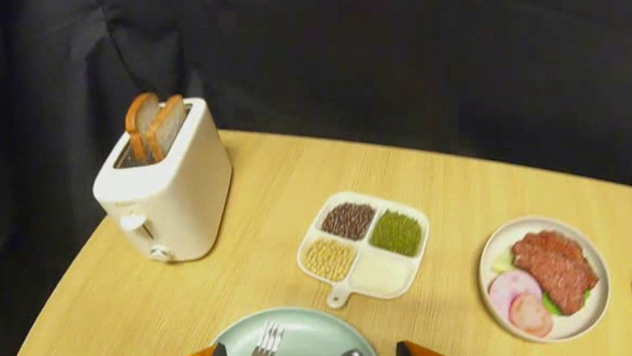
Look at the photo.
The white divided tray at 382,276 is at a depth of 426 mm.
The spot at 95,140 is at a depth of 728 mm.
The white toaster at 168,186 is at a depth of 379 mm.
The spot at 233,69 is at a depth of 710 mm.
